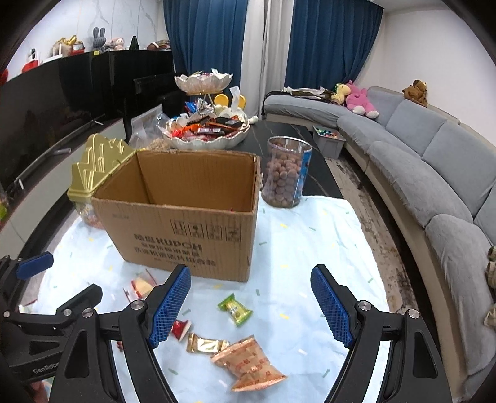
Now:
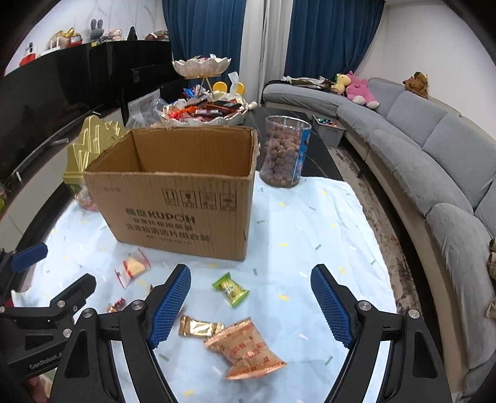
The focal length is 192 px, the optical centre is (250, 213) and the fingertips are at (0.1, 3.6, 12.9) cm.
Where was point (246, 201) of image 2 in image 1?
[250, 233]
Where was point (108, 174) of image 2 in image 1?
[116, 202]
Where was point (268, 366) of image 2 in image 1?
[270, 379]
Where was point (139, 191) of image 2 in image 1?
[147, 221]
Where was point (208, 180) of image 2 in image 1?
[214, 215]
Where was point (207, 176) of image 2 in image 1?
[214, 211]
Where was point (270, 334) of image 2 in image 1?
[272, 351]
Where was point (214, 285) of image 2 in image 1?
[219, 306]
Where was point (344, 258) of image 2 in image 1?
[342, 277]
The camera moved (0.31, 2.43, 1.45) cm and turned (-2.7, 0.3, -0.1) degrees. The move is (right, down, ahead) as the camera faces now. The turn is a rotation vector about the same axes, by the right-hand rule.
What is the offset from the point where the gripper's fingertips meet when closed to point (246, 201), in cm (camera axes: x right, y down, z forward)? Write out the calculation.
In image 1: (250, 233)
Lens distortion: small
Corrected for the turn = (250, 233) rotated by (2.7, -0.3, 0.1) degrees = (249, 224)
Disparity in y = 224 - 201 = 23 px
Pixels from centre = 224 - 213 = 11 px
Depth = (focal length * move down - pixels from centre * move ahead) / disparity = (192 * 2.43 - 11 * 1.45) / 23 = (466.56 - 15.95) / 23 = 450.61 / 23 = 19.6 cm
Right of the camera = (x - centre x) * depth / focal length = (246 - 250) * 19.6 / 192 = -0.4 cm
Down from the camera = (y - centre y) * depth / focal length = (201 - 213) * 19.6 / 192 = -1.2 cm
Offset = (right, down, depth) - fingertips = (-0.4, -1.2, 19.6) - (0.1, 3.6, 12.9) = (-0.5, -4.8, 6.7) cm
If I closed now, would that point be between the fingertips? no
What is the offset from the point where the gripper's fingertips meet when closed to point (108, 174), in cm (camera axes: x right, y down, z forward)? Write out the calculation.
In image 1: (116, 202)
Lens distortion: too large to triangulate
Estimated depth ≈ 17.6 cm
Right of the camera ≈ -16.8 cm
Down from the camera ≈ -4.6 cm
Offset = (right, down, depth) - fingertips = (-16.8, -4.6, 17.6) - (0.1, 3.6, 12.9) = (-16.9, -8.2, 4.7) cm
If I closed now, would that point be between the fingertips? no
